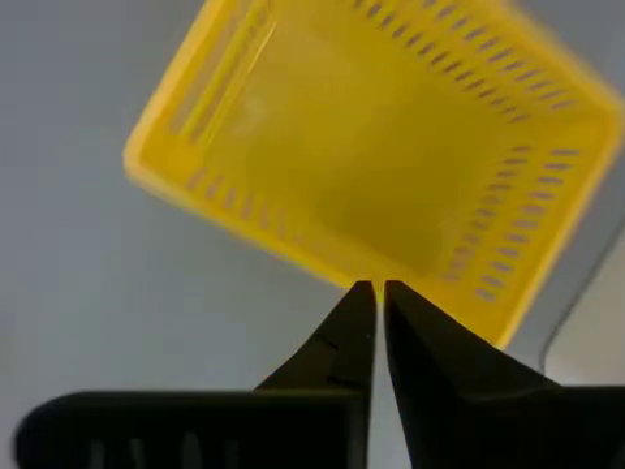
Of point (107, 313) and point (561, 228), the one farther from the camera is point (107, 313).
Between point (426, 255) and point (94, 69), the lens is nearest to point (94, 69).
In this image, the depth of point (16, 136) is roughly 17.6cm.
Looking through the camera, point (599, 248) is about 23.1cm away.
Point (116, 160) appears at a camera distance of 18.4cm.
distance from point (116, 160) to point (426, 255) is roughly 14.9cm
